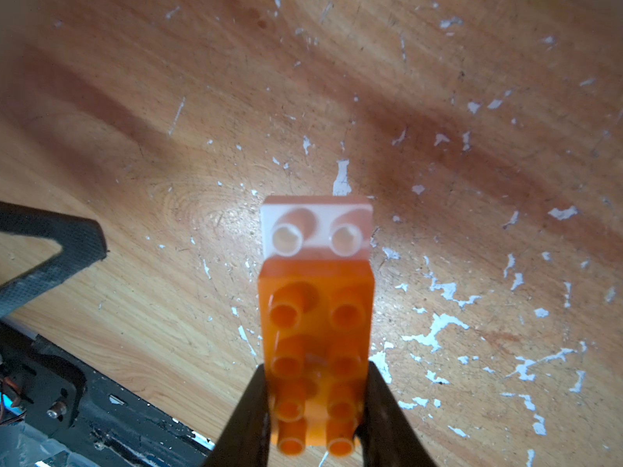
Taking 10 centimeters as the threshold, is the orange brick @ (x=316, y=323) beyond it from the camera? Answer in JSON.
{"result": false}
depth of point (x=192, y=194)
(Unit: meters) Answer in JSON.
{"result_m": 0.154}
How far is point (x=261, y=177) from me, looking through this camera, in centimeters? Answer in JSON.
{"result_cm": 14.3}
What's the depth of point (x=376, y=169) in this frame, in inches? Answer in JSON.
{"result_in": 5.1}
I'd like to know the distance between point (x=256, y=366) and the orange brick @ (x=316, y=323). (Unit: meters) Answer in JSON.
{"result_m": 0.137}
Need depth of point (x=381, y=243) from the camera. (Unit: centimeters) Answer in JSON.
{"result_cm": 14.0}
